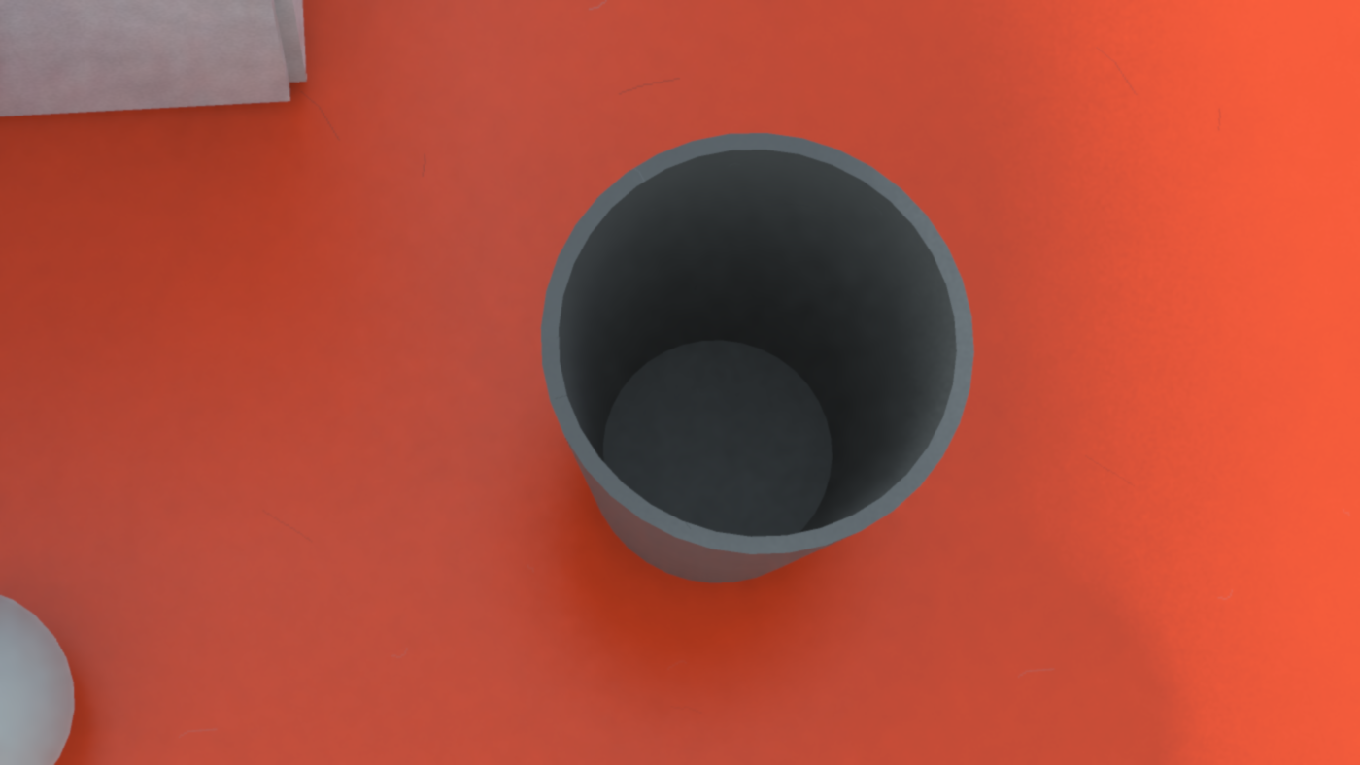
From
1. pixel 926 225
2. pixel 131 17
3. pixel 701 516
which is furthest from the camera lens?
pixel 701 516

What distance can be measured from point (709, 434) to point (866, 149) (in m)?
0.07

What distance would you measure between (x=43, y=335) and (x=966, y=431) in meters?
0.19

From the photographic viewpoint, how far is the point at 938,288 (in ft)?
1.73

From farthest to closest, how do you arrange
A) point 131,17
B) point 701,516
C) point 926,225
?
1. point 701,516
2. point 131,17
3. point 926,225

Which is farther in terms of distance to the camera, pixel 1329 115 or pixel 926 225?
pixel 1329 115

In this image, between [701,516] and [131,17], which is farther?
[701,516]

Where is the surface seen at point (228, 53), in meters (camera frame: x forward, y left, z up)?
(0.592, 0.087, 0.064)

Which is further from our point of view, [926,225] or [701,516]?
[701,516]

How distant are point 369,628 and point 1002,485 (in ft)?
0.42

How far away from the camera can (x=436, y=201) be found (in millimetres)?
621

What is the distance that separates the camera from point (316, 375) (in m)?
0.61

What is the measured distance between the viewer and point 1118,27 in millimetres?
639

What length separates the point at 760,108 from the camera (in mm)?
630

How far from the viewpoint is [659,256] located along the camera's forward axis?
56.2 centimetres

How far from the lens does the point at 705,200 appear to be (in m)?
0.55

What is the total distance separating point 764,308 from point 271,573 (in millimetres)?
110

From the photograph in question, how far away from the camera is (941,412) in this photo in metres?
0.52

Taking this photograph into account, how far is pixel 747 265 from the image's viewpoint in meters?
0.58

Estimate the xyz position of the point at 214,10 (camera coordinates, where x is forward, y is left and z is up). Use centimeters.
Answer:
(56.9, 8.7, 6.9)

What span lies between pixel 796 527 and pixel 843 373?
3.5 centimetres

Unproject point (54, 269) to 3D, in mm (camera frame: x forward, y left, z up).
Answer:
(613, 125, 23)

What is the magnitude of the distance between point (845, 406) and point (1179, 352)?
0.247 feet
